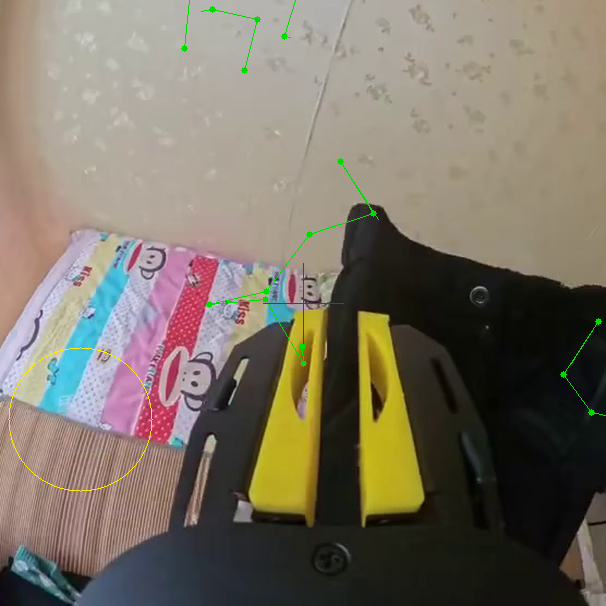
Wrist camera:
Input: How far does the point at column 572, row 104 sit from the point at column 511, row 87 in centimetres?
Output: 31.2
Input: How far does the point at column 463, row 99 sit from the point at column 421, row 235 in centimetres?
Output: 62.3
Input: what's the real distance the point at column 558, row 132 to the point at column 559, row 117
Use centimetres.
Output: 7.0
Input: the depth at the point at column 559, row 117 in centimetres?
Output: 85.3
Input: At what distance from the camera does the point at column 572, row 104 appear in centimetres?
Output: 79.7
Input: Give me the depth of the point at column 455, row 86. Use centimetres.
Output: 89.9
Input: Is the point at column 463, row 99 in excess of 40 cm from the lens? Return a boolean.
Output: true
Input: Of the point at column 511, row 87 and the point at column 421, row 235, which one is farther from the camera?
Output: point at column 421, row 235
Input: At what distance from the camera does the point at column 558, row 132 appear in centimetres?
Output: 89.4
